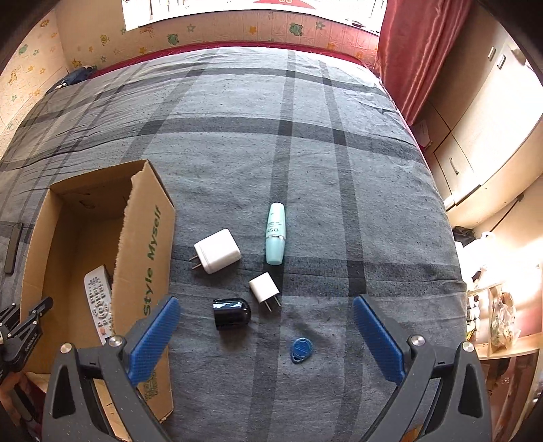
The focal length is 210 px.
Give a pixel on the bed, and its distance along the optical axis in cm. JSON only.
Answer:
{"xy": [305, 153], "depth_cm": 36.6}

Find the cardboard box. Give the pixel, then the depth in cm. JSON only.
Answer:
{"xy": [144, 244], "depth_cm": 19.3}

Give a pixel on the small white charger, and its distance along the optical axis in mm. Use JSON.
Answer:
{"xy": [264, 288], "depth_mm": 244}

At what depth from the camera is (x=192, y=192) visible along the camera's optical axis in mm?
316

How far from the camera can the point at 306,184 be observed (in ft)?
1.088

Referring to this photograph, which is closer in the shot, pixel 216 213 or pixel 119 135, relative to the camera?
pixel 216 213

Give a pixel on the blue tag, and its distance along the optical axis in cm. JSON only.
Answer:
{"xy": [300, 349], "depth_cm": 23.0}

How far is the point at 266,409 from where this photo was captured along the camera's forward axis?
193 millimetres

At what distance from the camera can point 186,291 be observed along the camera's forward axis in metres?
0.253

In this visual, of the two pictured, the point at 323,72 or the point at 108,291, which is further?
the point at 323,72

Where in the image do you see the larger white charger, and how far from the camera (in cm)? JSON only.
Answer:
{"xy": [218, 251], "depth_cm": 25.9}

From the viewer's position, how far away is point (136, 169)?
205 mm

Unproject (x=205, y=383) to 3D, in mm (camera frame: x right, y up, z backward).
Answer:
(-78, -183, -204)

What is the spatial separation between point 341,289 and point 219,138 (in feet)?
1.136

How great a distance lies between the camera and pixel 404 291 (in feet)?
0.856

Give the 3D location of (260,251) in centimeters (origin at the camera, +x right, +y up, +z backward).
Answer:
(-1.1, -2.2, -28.5)

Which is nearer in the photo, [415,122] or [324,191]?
[324,191]

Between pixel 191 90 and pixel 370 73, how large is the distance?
26.04 inches

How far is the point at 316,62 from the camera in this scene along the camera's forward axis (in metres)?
0.561

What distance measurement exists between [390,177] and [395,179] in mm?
10

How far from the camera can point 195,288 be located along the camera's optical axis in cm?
25.6

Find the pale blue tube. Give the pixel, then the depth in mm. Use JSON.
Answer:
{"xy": [276, 234], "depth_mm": 275}

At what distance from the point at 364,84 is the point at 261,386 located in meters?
0.833
